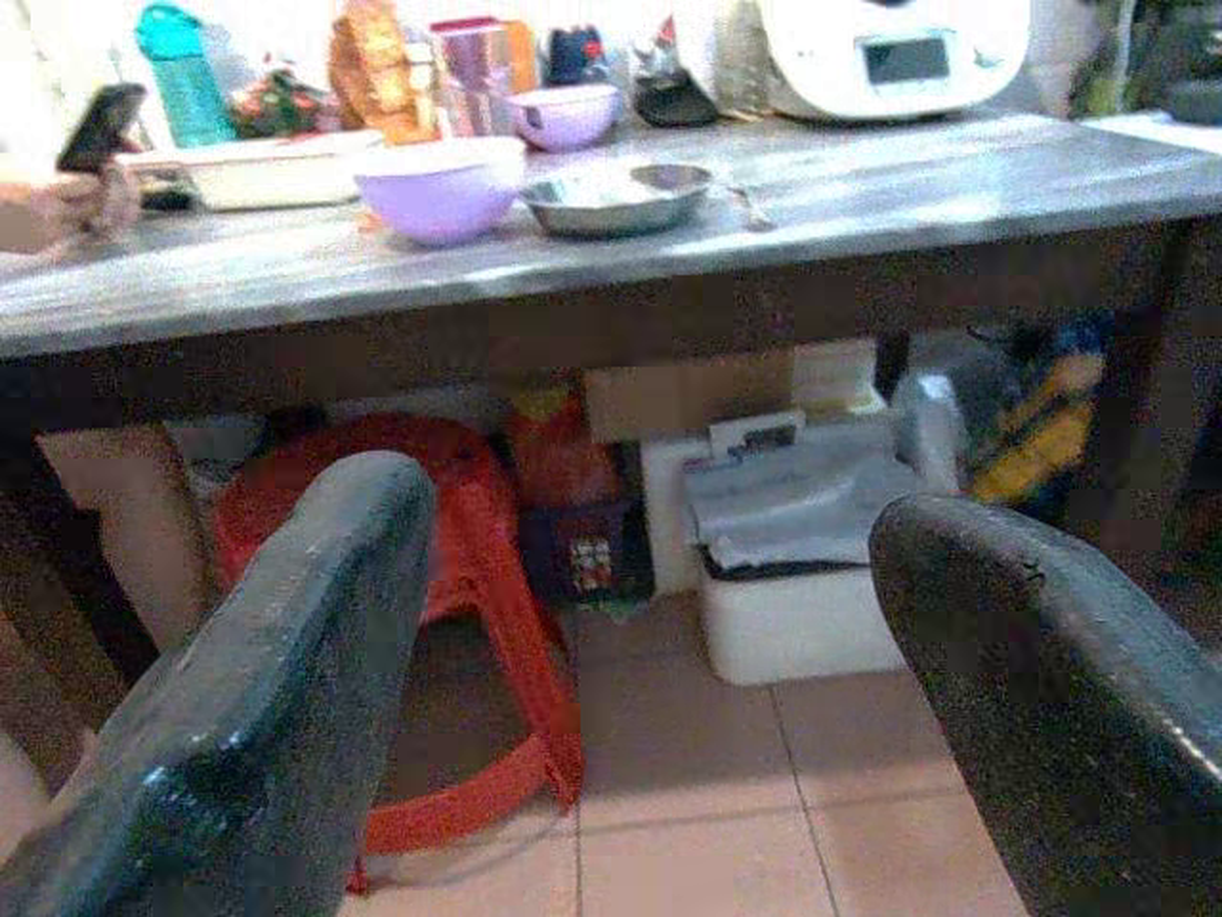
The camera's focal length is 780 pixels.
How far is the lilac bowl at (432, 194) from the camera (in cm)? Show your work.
Actual size ~ 12.1 cm
Edge pixels: (366, 203), (521, 182)
Apparent size = sqrt((521 - 366)**2 + (203 - 182)**2) = 156 px
Distance from the camera = focal length * actual size / apparent size = 780 * 12.1 / 156 = 60.5 cm
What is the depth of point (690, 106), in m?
1.027
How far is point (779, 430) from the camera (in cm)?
112.2
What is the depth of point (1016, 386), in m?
1.063
